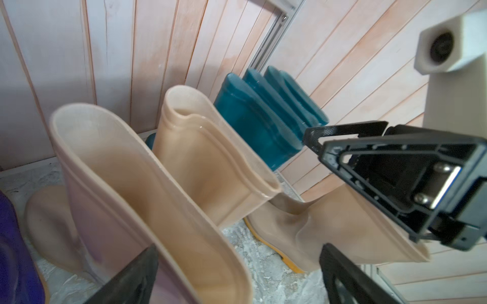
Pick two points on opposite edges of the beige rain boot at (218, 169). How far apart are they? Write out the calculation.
Physical size ≈ 13.4 cm
Opposite edges: (162, 106), (253, 209)
Size in the image = sqrt((253 - 162)^2 + (209 - 106)^2) = 137 px
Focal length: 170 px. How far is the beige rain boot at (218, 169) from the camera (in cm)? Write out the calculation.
Depth = focal length * physical size / size in the image = 170 * 13.4 / 137 = 16.6 cm
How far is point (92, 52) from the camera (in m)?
0.261
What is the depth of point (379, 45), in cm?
43.3
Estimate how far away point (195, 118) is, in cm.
16.8
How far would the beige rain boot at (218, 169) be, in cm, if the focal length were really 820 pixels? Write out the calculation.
Depth = focal length * physical size / size in the image = 820 * 13.4 / 137 = 80.2 cm
